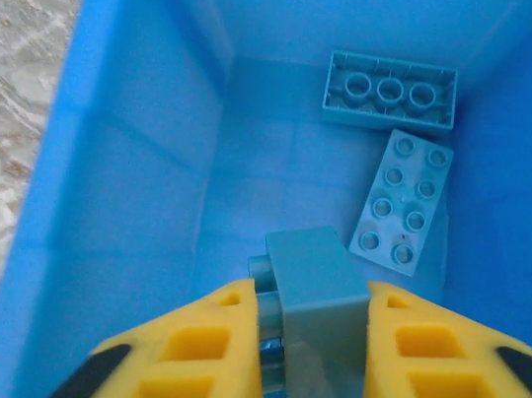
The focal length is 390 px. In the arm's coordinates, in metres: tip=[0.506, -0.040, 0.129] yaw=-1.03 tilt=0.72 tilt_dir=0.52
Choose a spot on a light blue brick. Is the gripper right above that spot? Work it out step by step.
Light blue brick: at (317, 290)
Where the gripper would land: (312, 307)
Offset right in the picture: about 0.001 m
Offset up in the picture: about 0.005 m
Picture right, in the arm's axes = (cos(yaw), sin(yaw)) = (cos(-1.03), sin(-1.03)) = (0.515, -0.857)
Picture up, in the arm's axes = (-sin(yaw), cos(yaw)) = (0.857, 0.515)
Move = offset right * picture right + offset up * picture up = 0.001 * (0.515, -0.857) + 0.005 * (0.857, 0.515) = (0.005, 0.002) m
Target = tip + move = (0.506, -0.040) + (0.005, 0.002) = (0.511, -0.038) m
Length of the move = sqrt(0.005^2 + 0.002^2) = 0.005 m
Lined up (within 0.02 m)? 0.005 < 0.02, so yes
